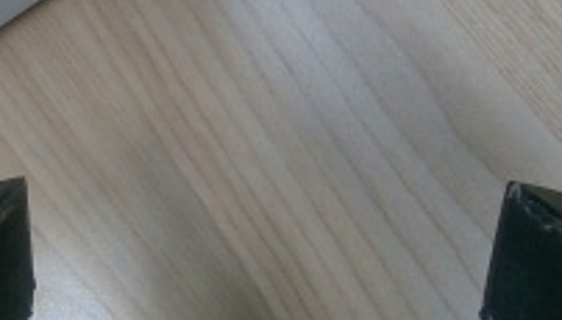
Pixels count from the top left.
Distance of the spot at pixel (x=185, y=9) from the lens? 6.6in from the camera.
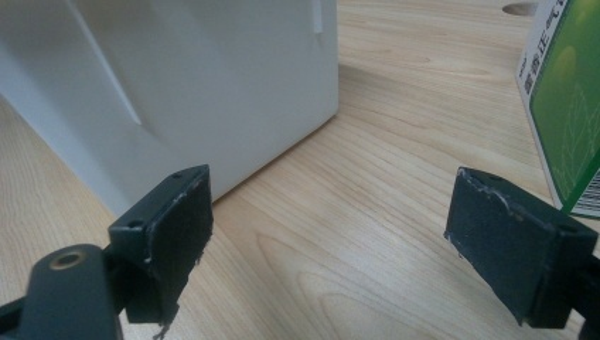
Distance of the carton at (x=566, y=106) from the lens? 5.8in from the camera.
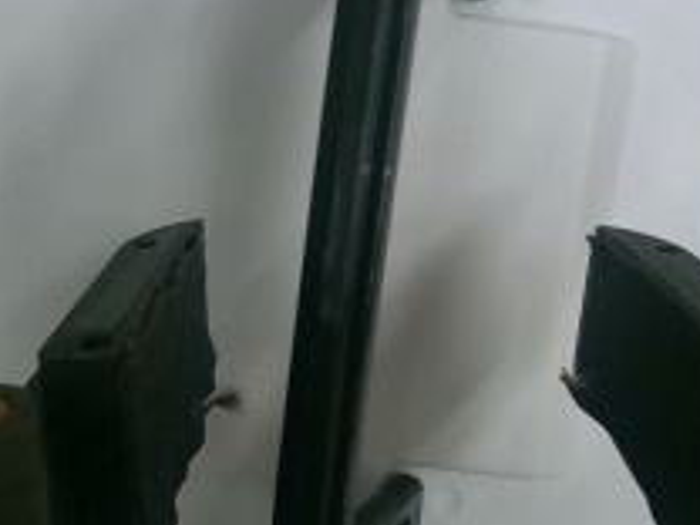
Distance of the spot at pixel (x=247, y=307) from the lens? 5.7in from the camera.
